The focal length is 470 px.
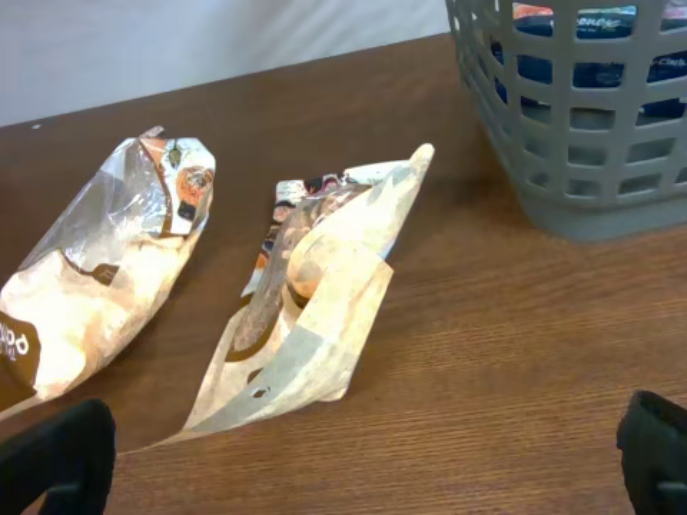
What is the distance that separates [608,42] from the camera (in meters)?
0.17

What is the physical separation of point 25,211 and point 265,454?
1.293 ft

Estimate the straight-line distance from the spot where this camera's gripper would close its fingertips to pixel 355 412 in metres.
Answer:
0.15

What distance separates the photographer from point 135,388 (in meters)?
0.29

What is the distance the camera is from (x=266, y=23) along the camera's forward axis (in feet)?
1.82

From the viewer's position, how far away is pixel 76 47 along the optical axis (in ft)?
1.91

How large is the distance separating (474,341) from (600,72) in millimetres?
146

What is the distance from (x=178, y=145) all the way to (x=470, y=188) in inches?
8.09

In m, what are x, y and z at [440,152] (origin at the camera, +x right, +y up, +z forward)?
(0.081, 0.088, 0.383)

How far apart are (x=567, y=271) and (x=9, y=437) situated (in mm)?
345

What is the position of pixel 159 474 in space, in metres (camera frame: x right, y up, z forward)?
(-0.094, -0.112, 0.247)

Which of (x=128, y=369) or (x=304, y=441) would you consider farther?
(x=128, y=369)

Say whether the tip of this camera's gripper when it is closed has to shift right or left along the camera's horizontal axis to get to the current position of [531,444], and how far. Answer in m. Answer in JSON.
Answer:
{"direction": "right", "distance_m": 0.079}

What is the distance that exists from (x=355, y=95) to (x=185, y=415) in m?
0.35

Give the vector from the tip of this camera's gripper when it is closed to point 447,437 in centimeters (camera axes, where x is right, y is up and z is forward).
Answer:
(4.2, -5.3, 12.5)

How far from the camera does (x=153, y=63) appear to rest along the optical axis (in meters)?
0.59

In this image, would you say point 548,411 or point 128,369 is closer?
point 548,411

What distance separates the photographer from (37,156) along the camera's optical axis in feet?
1.87

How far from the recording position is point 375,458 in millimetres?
222

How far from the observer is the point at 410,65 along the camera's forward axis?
0.51 metres

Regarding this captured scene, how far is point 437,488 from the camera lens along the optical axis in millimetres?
205

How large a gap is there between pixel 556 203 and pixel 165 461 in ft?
0.84

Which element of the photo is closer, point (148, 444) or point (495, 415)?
point (495, 415)

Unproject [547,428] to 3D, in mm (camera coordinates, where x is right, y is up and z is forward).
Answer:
(96, -81, 209)

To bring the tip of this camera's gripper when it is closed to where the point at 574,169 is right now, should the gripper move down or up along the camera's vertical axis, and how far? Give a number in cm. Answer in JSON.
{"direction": "up", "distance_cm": 7.9}

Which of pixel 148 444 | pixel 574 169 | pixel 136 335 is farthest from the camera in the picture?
pixel 136 335

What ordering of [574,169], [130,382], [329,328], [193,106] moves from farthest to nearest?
[193,106] > [130,382] > [574,169] > [329,328]
